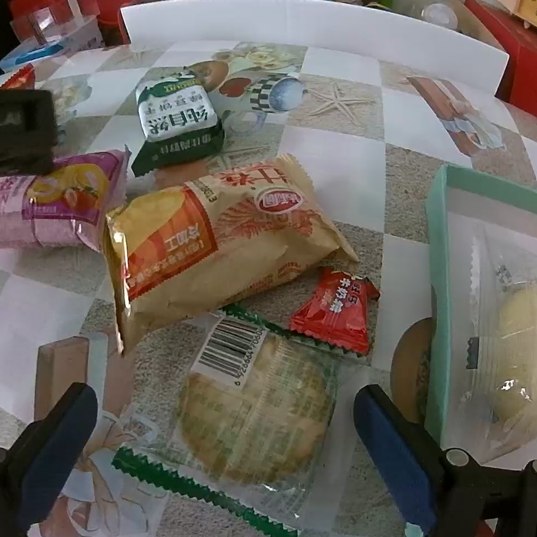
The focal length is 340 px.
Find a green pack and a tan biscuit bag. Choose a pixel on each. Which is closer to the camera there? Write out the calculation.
Green pack: at (175, 119), depth ≈ 16.6 cm
Tan biscuit bag: at (217, 243), depth ≈ 11.0 cm
Comparison: 11.0 < 16.6
Closer to the camera: tan biscuit bag
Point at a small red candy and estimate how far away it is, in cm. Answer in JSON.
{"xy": [336, 312], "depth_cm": 11.4}
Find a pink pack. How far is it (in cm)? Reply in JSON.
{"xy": [46, 210], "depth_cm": 13.7}
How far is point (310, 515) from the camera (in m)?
0.101
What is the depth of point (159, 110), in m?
0.170
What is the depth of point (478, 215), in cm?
13.9
